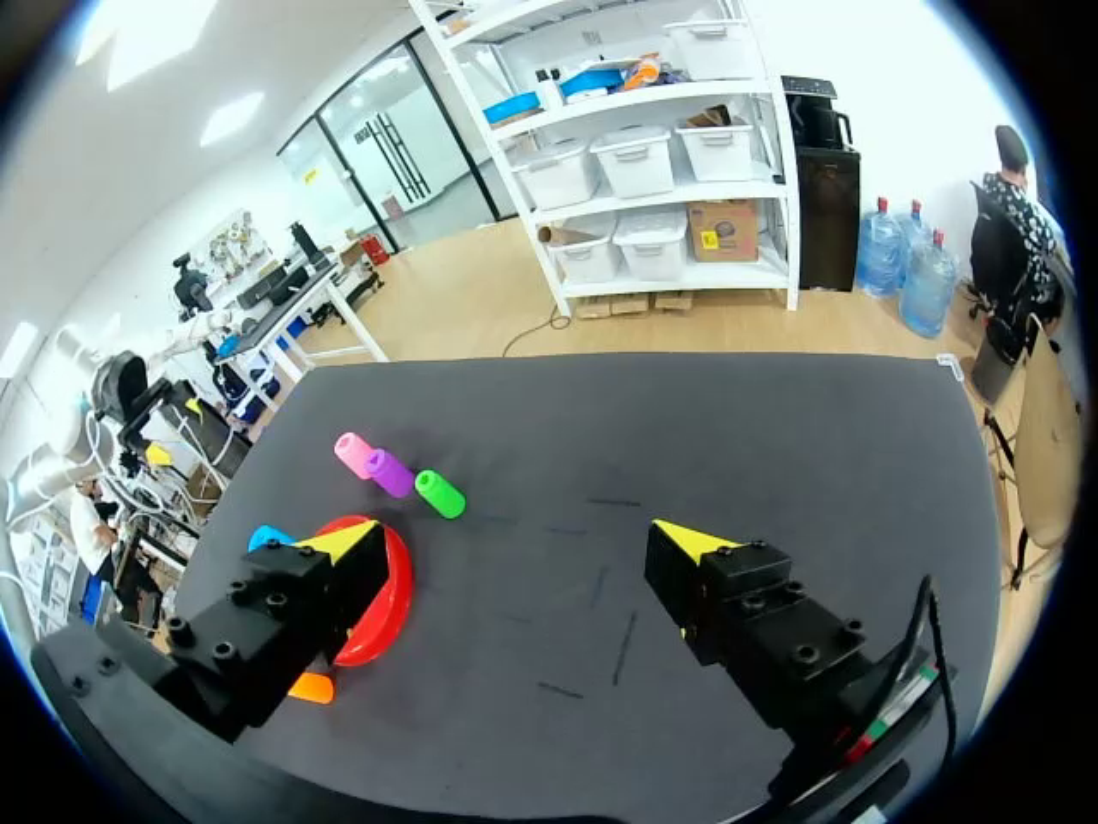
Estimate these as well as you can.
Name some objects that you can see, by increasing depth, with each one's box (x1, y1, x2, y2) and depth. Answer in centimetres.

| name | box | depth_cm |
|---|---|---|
| red plate | [317, 515, 413, 666] | 26.8 |
| purple cup | [365, 450, 415, 498] | 37.5 |
| white plastic storage bin | [676, 124, 755, 182] | 92.4 |
| white plastic storage bin | [590, 125, 674, 197] | 102.5 |
| white metal shelf | [532, 161, 787, 225] | 106.3 |
| white plastic storage bin | [513, 139, 597, 209] | 117.1 |
| white metal shelf | [563, 237, 789, 299] | 119.2 |
| cardboard box | [688, 201, 758, 263] | 121.9 |
| white plastic storage bin | [614, 208, 688, 282] | 125.4 |
| cardboard box | [654, 290, 693, 311] | 143.2 |
| white plastic storage bin | [549, 213, 623, 283] | 147.5 |
| cardboard box | [611, 294, 650, 316] | 156.1 |
| cardboard box | [573, 297, 611, 319] | 166.7 |

